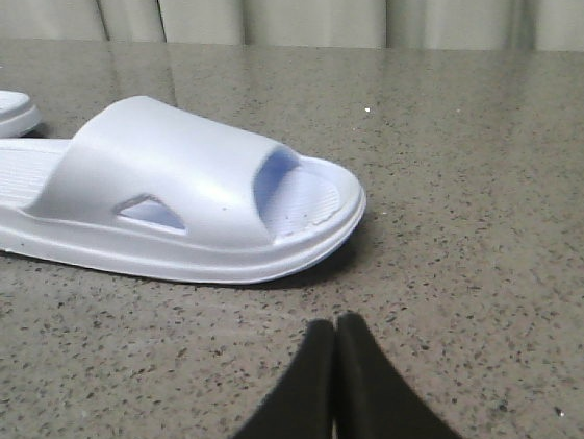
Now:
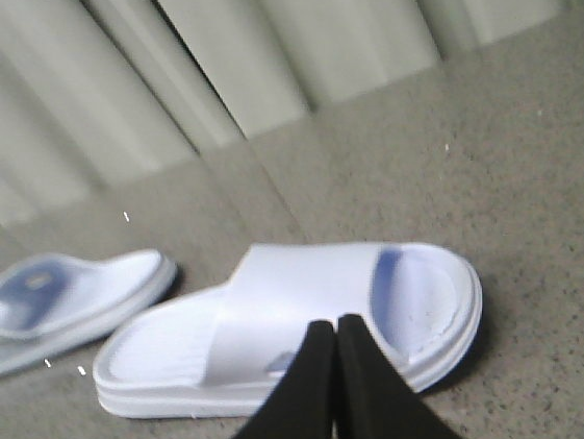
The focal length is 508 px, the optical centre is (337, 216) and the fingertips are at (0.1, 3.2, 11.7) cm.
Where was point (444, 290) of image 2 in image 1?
[328, 198]
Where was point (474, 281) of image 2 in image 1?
[361, 194]
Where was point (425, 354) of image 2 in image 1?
[293, 238]
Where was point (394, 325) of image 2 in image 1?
[269, 217]
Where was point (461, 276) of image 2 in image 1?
[350, 188]
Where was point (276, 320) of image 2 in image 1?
[138, 165]
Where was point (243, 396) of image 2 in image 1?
[76, 238]
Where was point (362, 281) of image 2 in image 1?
[252, 160]
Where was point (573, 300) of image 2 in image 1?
[440, 248]
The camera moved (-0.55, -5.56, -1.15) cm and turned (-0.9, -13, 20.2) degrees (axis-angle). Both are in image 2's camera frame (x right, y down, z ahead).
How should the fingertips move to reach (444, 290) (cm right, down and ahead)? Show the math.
In image 1: (328, 198)
Lens distortion: small
With the camera's turn undone = (328, 198) rotated by (0.9, 13, -20.2) degrees = (435, 174)
Parallax in y = 174 - 290 = -116 px
Pixels from centre = 174 - 216 = -42 px
Depth = (focal length * move down - pixels from centre * move ahead) / parallax = (508 * (-5.56) - (-42) * (-1.15)) / (-116) = (-2824.48 - 48.3) / (-116) = -2872.78 / (-116) = 24.8 cm
Right of the camera = (x - centre x) * depth / focal length = (444 - 337) * 24.8 / 508 = 5.2 cm
Down from the camera = (y - centre y) * depth / focal length = (290 - 216) * 24.8 / 508 = 3.6 cm
From the fingertips = (right, down, depth) - fingertips = (5.2, 3.6, 24.8) - (0.1, 3.2, 11.7) = (5.1, 0.4, 13.1) cm
Would the fingertips close on that exact spot? no
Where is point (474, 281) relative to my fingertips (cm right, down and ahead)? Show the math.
In image 1: (361, 194)
Lens distortion: small
With the camera's turn undone = (361, 194) rotated by (0.9, 13, -20.2) degrees = (466, 157)
Parallax in y = 157 - 281 = -124 px
Pixels from centre = 157 - 216 = -59 px
Depth = (focal length * move down - pixels from centre * move ahead) / parallax = (508 * (-5.56) - (-59) * (-1.15)) / (-124) = (-2824.48 - 67.85) / (-124) = -2892.33 / (-124) = 23.3 cm
Right of the camera = (x - centre x) * depth / focal length = (474 - 337) * 23.3 / 508 = 6.3 cm
Down from the camera = (y - centre y) * depth / focal length = (281 - 216) * 23.3 / 508 = 3.0 cm
From the fingertips = (right, down, depth) - fingertips = (6.3, 3.0, 23.3) - (0.1, 3.2, 11.7) = (6.2, -0.2, 11.6) cm
Would the fingertips close on that exact spot? no
